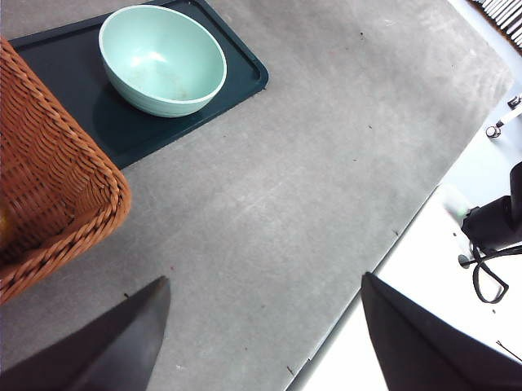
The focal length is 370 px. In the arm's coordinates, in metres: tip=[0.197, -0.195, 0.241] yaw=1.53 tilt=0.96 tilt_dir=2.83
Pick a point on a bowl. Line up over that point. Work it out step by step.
Bowl: at (165, 64)
Going straight down, the gripper lands at: (172, 367)
Error right in the picture ~ -0.051 m
Error up in the picture ~ 0.306 m
Picture right, in the arm's axes = (cos(yaw), sin(yaw)) = (cos(1.53), sin(1.53)) = (0.041, 0.999)
Picture up, in the arm's axes = (-sin(yaw), cos(yaw)) = (-0.999, 0.041)
Move = error right * picture right + error up * picture up = -0.051 * (0.041, 0.999) + 0.306 * (-0.999, 0.041) = (-0.308, -0.038) m
Target = tip + move = (0.197, -0.195) + (-0.308, -0.038) = (-0.111, -0.233) m
Distance to move = sqrt((-0.308)**2 + (-0.038)**2) = 0.310 m
Lined up before moving (within 0.02 m)? 0.310 >= 0.02, so no
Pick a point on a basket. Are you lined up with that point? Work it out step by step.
Basket: at (66, 195)
Going straight down, the gripper lands at: (172, 367)
Error right in the picture ~ -0.106 m
Error up in the picture ~ 0.122 m
Picture right, in the arm's axes = (cos(yaw), sin(yaw)) = (cos(1.53), sin(1.53)) = (0.041, 0.999)
Picture up, in the arm's axes = (-sin(yaw), cos(yaw)) = (-0.999, 0.041)
Move = error right * picture right + error up * picture up = -0.106 * (0.041, 0.999) + 0.122 * (-0.999, 0.041) = (-0.126, -0.101) m
Target = tip + move = (0.197, -0.195) + (-0.126, -0.101) = (0.071, -0.296) m
Distance to move = sqrt((-0.126)**2 + (-0.101)**2) = 0.161 m
Lined up (within 0.02 m)? 0.161 >= 0.02, so no
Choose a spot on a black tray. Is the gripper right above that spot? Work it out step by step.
Black tray: at (62, 54)
Going straight down, the gripper lands at: (172, 367)
Error right in the picture ~ -0.150 m
Error up in the picture ~ 0.281 m
Picture right, in the arm's axes = (cos(yaw), sin(yaw)) = (cos(1.53), sin(1.53)) = (0.041, 0.999)
Picture up, in the arm's axes = (-sin(yaw), cos(yaw)) = (-0.999, 0.041)
Move = error right * picture right + error up * picture up = -0.150 * (0.041, 0.999) + 0.281 * (-0.999, 0.041) = (-0.287, -0.138) m
Target = tip + move = (0.197, -0.195) + (-0.287, -0.138) = (-0.090, -0.333) m
Distance to move = sqrt((-0.287)**2 + (-0.138)**2) = 0.318 m
Lined up (within 0.02 m)? 0.318 >= 0.02, so no
